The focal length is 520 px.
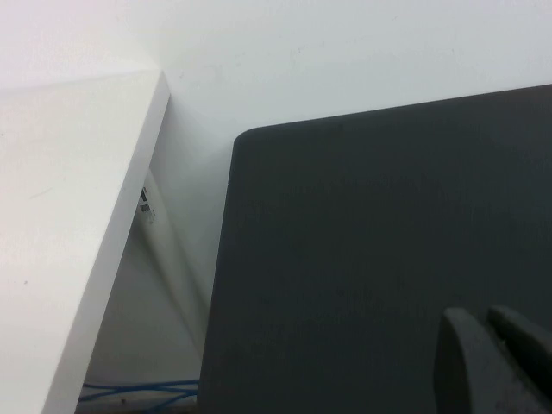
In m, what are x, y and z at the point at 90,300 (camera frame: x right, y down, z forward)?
(-0.167, 0.079, 0.470)

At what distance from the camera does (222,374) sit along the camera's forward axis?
0.409 m

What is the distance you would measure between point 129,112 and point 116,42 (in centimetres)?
8.3

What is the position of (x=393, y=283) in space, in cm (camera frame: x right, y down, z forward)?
(9.6, 5.9, 43.4)

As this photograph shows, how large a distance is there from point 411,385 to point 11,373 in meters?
0.305

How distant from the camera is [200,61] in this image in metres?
0.641

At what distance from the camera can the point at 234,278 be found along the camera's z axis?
18.87 inches

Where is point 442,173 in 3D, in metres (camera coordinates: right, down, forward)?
(0.168, -0.039, 0.539)

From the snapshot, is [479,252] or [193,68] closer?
[479,252]

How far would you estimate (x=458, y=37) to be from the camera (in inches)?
24.30

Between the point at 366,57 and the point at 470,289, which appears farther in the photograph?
the point at 366,57

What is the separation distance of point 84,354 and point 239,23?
1.288ft

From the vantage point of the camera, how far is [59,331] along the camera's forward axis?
17.17 inches

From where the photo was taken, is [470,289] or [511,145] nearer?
[470,289]

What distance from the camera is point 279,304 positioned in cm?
44.4

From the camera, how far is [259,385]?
395 millimetres

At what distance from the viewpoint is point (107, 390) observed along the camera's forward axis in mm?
1126

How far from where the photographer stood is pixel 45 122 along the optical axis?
0.656m

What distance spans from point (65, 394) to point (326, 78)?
1.474 ft

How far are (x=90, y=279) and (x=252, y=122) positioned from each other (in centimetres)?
31.3
